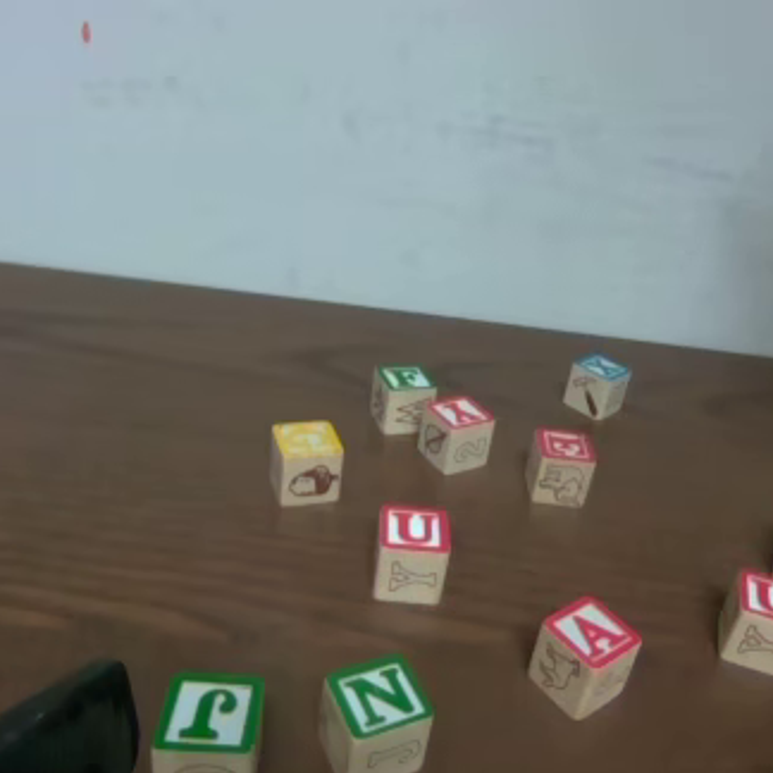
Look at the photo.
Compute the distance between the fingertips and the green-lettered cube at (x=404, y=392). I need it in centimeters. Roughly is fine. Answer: 36 cm.
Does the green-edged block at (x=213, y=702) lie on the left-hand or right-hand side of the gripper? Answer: Left.
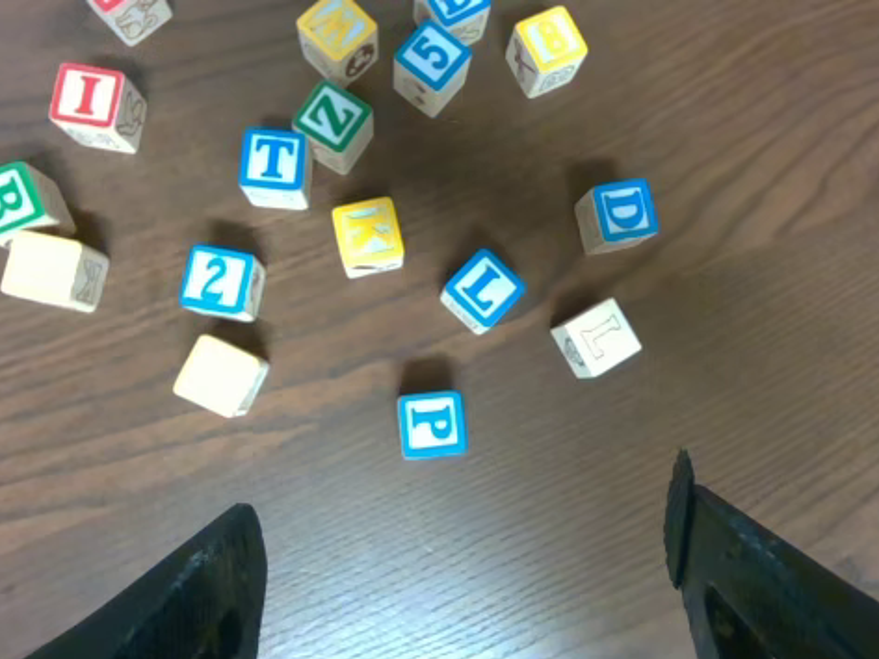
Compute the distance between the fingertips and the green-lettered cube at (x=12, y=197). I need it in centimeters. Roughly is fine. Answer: 29 cm.
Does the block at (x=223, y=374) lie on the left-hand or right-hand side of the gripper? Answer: Left.
